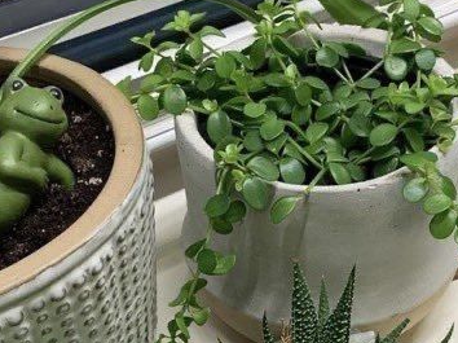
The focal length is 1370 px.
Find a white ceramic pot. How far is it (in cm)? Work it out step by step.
Position in the image: (326, 233)
Edge pixels: (184, 236), (450, 238)
Apparent size = √((450 - 184)² + (238 - 236)²) = 266 px
Actual size ≈ 12.5 cm
Depth = focal length · actual size / apparent size = 1370 · 12.5 / 266 = 64.4 cm
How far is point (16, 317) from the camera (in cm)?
54.0
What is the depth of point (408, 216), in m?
0.629
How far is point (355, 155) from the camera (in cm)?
64.3
